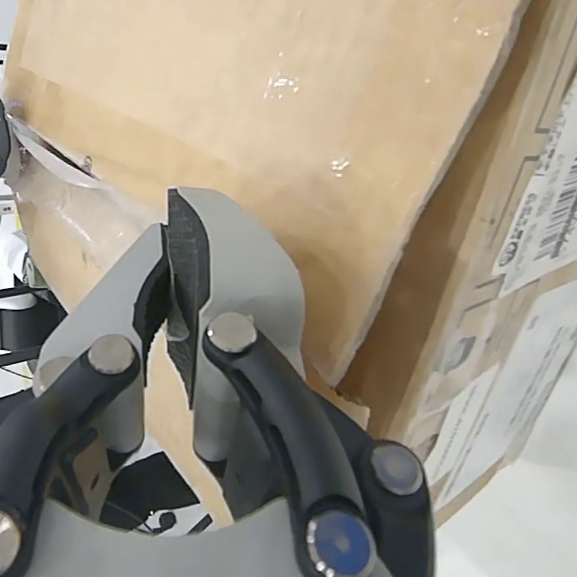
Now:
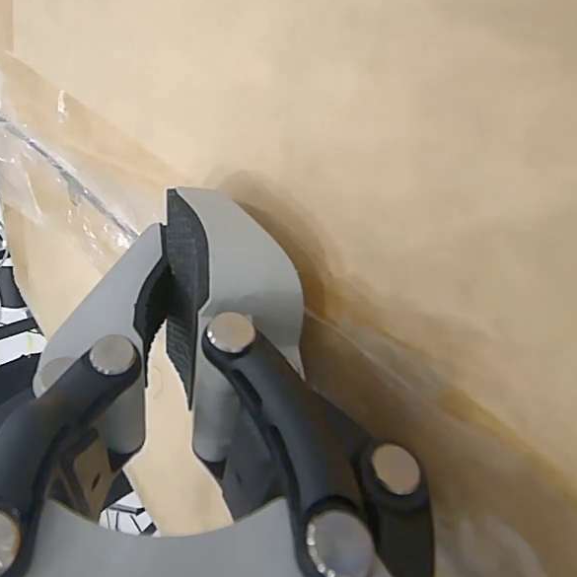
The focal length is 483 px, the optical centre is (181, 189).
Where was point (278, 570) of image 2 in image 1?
on the gripper
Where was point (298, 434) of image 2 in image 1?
on the gripper
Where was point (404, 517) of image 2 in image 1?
on the gripper
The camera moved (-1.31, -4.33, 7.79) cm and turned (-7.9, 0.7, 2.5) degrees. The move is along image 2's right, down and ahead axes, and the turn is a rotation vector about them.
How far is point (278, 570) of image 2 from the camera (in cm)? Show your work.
In image 1: it moves with the camera, so can't triangulate
Depth ≈ 5.3 cm
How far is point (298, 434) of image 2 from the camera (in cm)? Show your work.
In image 1: it moves with the camera, so can't triangulate
Depth ≈ 6.6 cm
